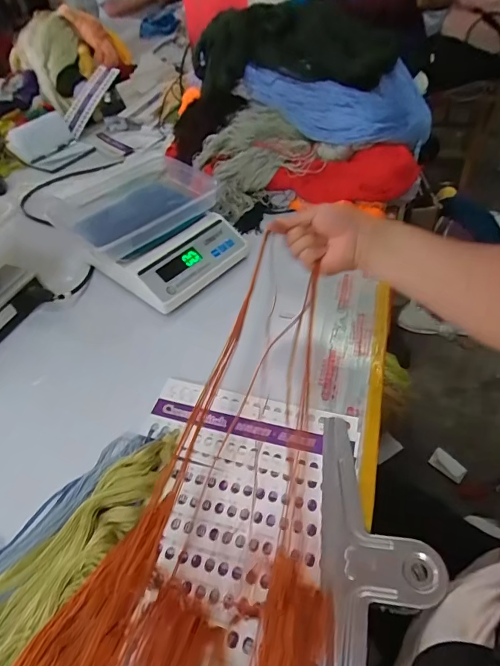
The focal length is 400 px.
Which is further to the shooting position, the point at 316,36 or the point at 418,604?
the point at 316,36

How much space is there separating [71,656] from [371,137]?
0.76 m

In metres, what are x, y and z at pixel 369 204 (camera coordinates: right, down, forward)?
(0.209, -0.224, 0.698)

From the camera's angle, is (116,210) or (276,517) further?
(116,210)

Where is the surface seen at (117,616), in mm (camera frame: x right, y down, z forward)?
(-114, 243, 342)

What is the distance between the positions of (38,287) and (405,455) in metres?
0.92

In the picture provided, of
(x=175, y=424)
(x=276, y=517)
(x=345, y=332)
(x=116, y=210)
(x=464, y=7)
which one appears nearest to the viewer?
(x=276, y=517)

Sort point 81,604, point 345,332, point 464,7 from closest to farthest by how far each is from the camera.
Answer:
point 81,604 < point 345,332 < point 464,7

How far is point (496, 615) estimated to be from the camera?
300mm

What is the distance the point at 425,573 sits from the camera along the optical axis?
35.3 cm

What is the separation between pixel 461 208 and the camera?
1.34m

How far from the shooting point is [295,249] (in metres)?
0.49

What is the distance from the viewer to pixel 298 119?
698mm

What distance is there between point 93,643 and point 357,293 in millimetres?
505

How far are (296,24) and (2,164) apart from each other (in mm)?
724

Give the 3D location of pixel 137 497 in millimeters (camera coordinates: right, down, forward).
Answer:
(-114, 167, 406)

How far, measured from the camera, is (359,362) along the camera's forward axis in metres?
0.52

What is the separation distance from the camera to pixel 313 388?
1.614 ft

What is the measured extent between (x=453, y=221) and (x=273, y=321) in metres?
1.04

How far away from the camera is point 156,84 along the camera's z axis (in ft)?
3.70

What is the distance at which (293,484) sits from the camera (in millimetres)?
419

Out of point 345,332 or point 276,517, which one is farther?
point 345,332

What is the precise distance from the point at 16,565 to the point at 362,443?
0.37m
